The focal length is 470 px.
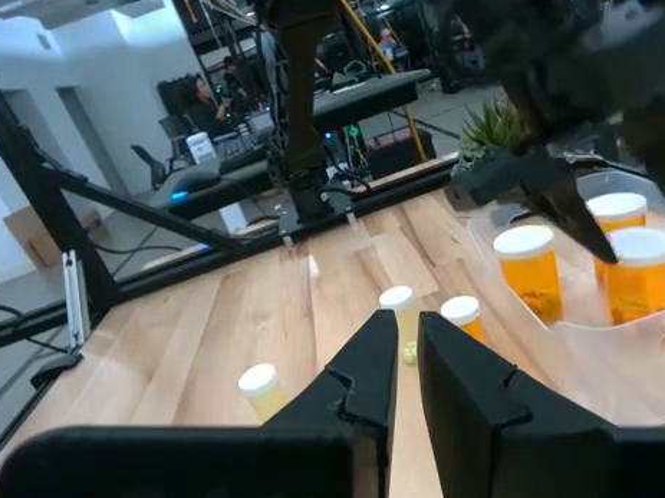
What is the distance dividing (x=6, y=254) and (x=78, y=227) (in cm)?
462.3

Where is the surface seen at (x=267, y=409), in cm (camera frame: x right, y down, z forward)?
(-4.4, 11.2, 32.8)

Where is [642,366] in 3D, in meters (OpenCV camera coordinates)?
(0.169, 0.064, 0.237)

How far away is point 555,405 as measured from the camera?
0.061 meters

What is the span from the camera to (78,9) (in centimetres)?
452.4

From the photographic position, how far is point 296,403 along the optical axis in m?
0.064

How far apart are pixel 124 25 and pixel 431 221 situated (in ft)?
16.488

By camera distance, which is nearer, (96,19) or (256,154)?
(256,154)

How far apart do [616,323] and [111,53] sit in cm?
535.2

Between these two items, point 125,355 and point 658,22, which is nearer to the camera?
point 658,22

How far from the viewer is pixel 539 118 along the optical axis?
0.265 metres

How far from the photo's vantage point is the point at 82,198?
81.3cm

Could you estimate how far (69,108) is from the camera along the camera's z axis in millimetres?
4770

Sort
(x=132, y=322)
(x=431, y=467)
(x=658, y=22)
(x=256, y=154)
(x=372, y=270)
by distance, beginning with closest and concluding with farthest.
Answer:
1. (x=658, y=22)
2. (x=431, y=467)
3. (x=372, y=270)
4. (x=132, y=322)
5. (x=256, y=154)

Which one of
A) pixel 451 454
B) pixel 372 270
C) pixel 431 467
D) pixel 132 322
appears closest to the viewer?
pixel 451 454

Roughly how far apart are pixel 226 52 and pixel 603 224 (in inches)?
174.42

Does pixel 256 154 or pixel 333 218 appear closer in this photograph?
pixel 333 218

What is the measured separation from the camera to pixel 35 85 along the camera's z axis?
4.656 meters

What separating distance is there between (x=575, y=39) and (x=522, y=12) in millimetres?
35

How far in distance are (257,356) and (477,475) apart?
0.428m

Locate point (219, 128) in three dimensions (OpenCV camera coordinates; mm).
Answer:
(-1033, -1110, 4344)

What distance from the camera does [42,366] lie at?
63.9 centimetres

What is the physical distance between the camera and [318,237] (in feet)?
2.410
